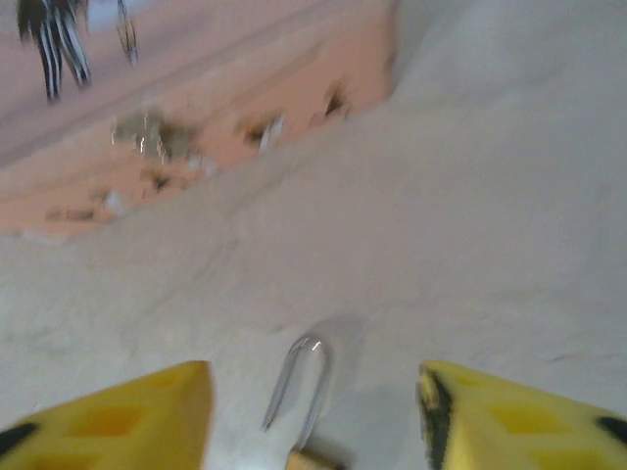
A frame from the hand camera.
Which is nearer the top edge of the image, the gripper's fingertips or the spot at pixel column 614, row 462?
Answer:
the gripper's fingertips
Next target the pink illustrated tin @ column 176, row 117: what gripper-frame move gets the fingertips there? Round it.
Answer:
left: 6 cm / up: 5 cm / forward: 10 cm
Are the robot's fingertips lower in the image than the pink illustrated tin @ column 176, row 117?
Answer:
yes
